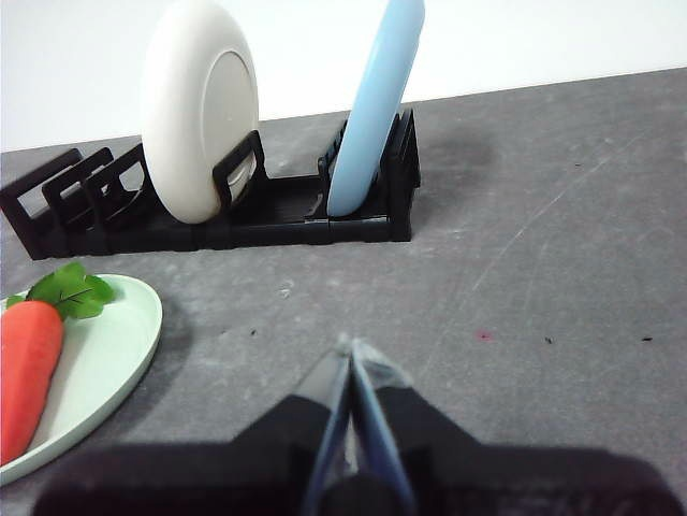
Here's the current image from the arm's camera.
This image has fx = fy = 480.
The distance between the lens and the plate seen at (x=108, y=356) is 34.7cm.
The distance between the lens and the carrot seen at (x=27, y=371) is 30.6cm.
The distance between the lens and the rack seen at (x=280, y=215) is 47.5cm.
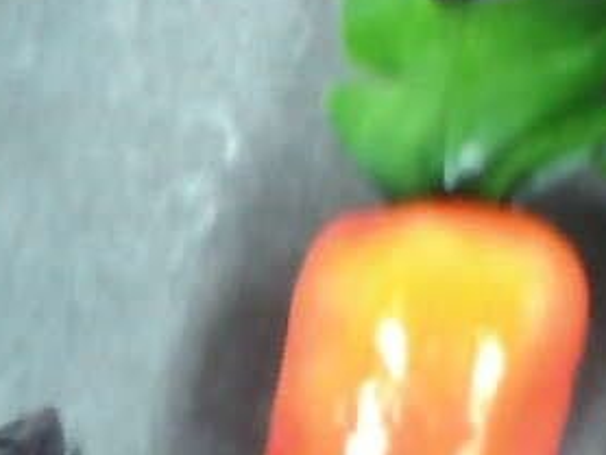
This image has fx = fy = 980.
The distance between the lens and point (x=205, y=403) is 16.4cm.
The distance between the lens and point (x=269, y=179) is 17.0cm.
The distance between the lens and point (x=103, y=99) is 17.9cm.
